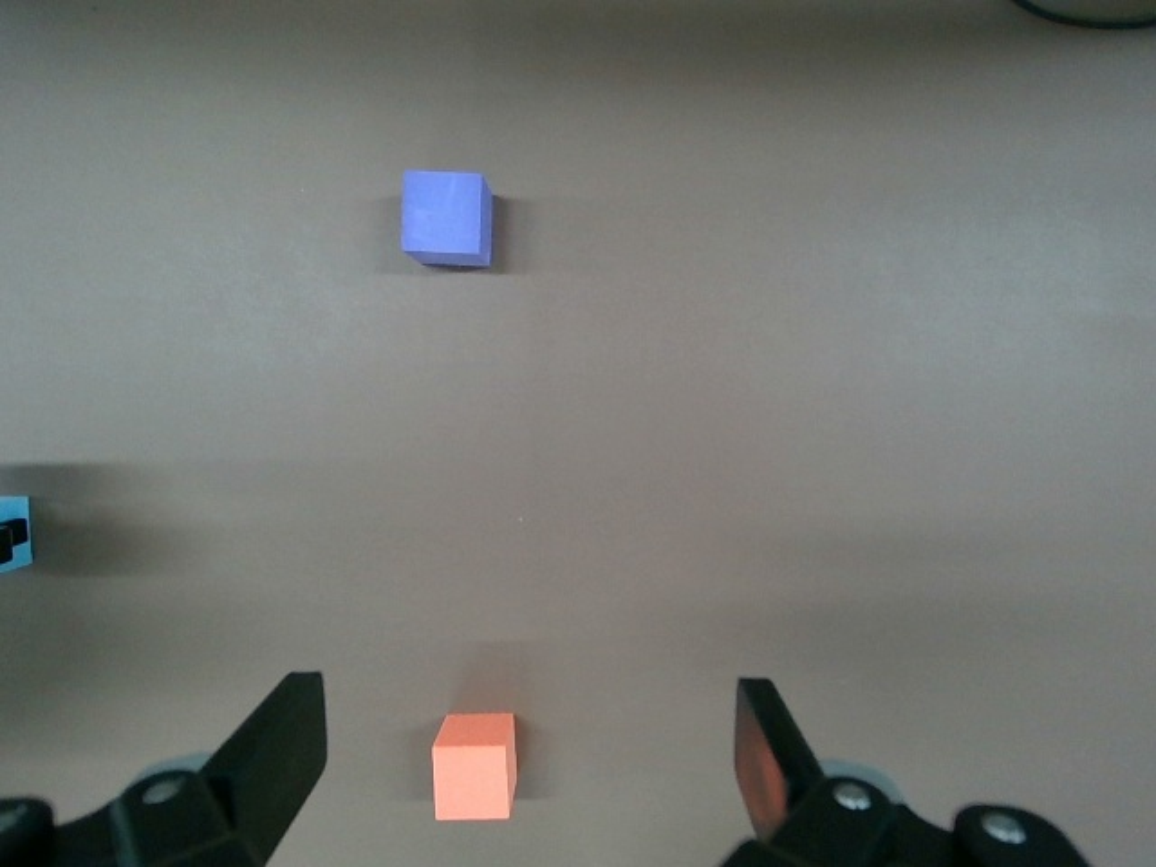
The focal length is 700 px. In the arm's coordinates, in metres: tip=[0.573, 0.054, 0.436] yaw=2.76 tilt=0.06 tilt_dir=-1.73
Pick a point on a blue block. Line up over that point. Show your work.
Blue block: at (447, 206)
Spot straight below the gripper: (572, 477)
Offset right in the image ≈ -0.089 m
Offset up in the image ≈ 0.214 m
Image right, in the arm's axes = (cos(yaw), sin(yaw)) = (cos(2.76), sin(2.76)) = (-0.928, 0.372)
Image up, in the arm's axes = (-sin(yaw), cos(yaw)) = (-0.372, -0.928)
Move = offset right × image right + offset up × image up = -0.089 × (-0.928, 0.372) + 0.214 × (-0.372, -0.928) = (0.003, -0.232) m
Target = tip + move = (0.573, 0.054) + (0.003, -0.232) = (0.576, -0.178) m
Length of the move = √(0.003² + (-0.232)²) = 0.232 m
Lined up before the move (within 0.02 m)? 0.232 ≥ 0.02, so no
